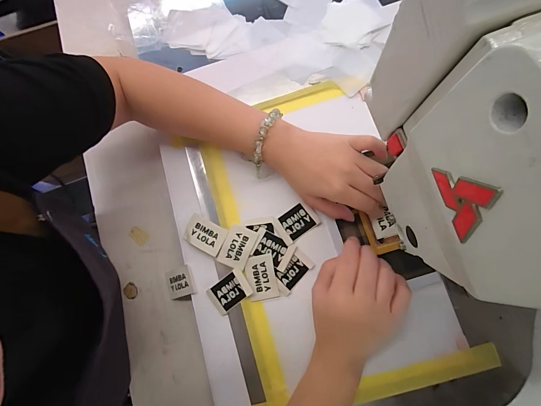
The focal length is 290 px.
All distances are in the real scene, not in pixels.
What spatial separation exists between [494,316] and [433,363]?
3.22 inches

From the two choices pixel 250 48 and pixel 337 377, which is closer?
pixel 337 377

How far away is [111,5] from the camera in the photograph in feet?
1.329

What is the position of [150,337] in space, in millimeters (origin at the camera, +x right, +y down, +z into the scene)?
(-148, 166, 356)

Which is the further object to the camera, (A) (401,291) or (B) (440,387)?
(B) (440,387)

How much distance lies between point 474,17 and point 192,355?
1.255 feet

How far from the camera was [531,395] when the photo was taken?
0.291 meters

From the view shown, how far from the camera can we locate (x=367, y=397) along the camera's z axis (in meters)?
0.305

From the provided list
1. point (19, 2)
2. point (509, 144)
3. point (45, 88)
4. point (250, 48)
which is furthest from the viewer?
point (19, 2)

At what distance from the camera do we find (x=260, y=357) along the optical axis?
321 mm

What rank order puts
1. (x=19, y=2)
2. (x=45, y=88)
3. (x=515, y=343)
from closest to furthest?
(x=45, y=88) → (x=515, y=343) → (x=19, y=2)

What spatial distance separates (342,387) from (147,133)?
0.382 meters

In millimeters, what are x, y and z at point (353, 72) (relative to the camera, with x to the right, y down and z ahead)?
(104, -164, 363)

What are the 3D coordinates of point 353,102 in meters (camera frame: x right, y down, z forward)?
(0.103, -0.126, 0.359)

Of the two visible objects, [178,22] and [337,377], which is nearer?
[337,377]

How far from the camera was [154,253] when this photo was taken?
0.372 m

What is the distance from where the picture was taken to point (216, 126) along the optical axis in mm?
312

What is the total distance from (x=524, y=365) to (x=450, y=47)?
1.124 feet

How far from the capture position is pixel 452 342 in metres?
0.308

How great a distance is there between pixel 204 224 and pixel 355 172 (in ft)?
0.599

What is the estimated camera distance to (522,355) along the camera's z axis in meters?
0.297

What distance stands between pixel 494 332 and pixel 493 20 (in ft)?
1.049

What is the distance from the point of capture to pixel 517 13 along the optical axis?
0.359ft
